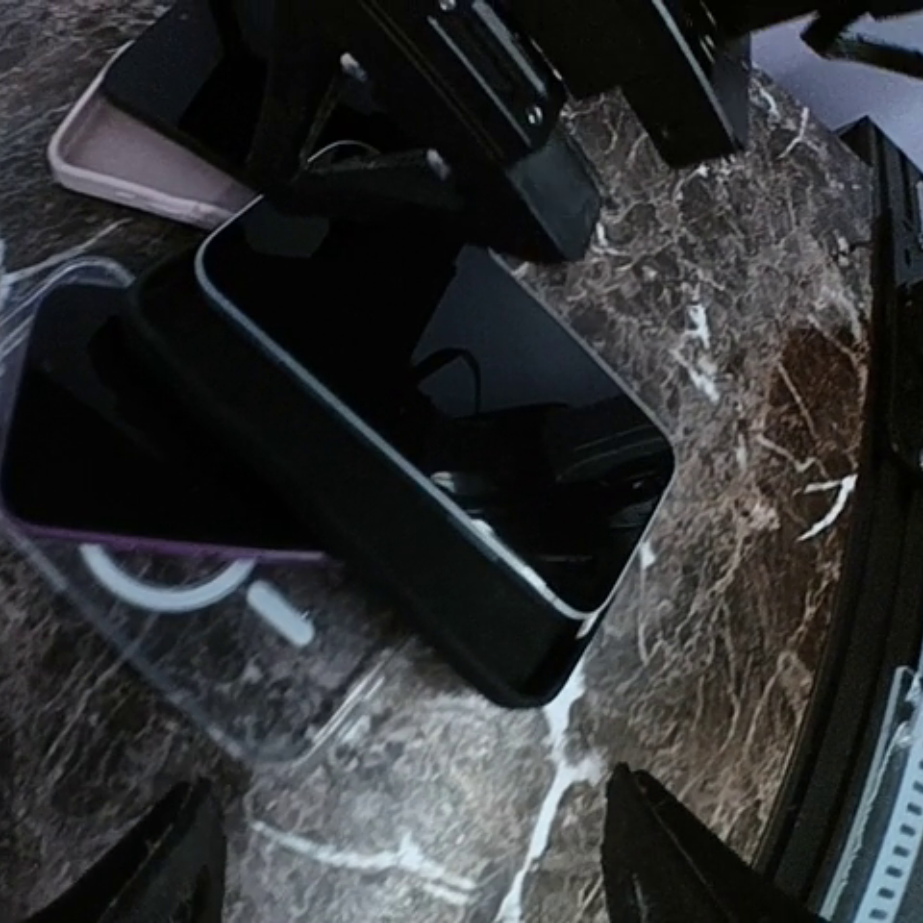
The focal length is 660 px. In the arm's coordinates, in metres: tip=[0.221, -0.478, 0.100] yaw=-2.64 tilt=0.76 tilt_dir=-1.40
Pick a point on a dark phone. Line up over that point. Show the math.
Dark phone: at (443, 431)
Going straight down, the gripper lands at: (323, 746)
Error right in the picture ≈ 0.024 m
Error up in the picture ≈ 0.081 m
Picture right, in the arm's axes = (cos(yaw), sin(yaw)) = (cos(-2.64), sin(-2.64)) = (-0.877, -0.481)
Picture up, in the arm's axes = (-sin(yaw), cos(yaw)) = (0.481, -0.877)
Move = error right × picture right + error up × picture up = 0.024 × (-0.877, -0.481) + 0.081 × (0.481, -0.877) = (0.018, -0.083) m
New position = tip + move = (0.221, -0.478) + (0.018, -0.083) = (0.239, -0.561) m
Length of the move = √(0.018² + (-0.083)²) = 0.085 m
Lined up before the move (within 0.02 m)? 0.085 ≥ 0.02, so no
